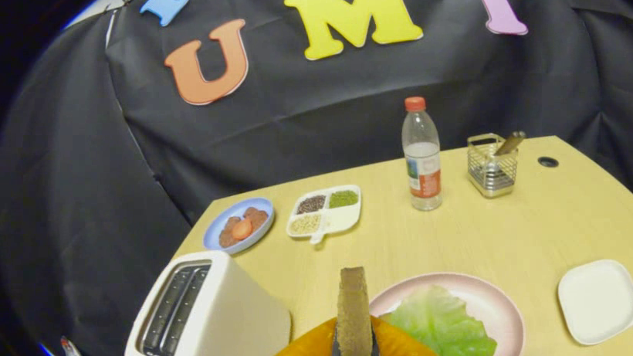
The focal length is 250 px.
Input: I'd like to know which is nearer the camera: point (488, 152) or point (240, 330).
Output: point (240, 330)
Input: What distance is point (500, 110) from the camera at? A rough figure will do.
Output: 64 cm
Input: Where in the image can you see a pink plate?
Output: (506, 315)
Input: Give a pixel on the lettuce, and its distance along the optical axis in centimetres.
Output: (442, 327), 18 cm
Input: Where in the image do you see the bread slice, and how far from the camera (in centimetres)?
Output: (354, 327), 10 cm
Input: Can the camera see the toaster right now? Answer yes or no.
Output: yes
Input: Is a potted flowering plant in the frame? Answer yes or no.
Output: no
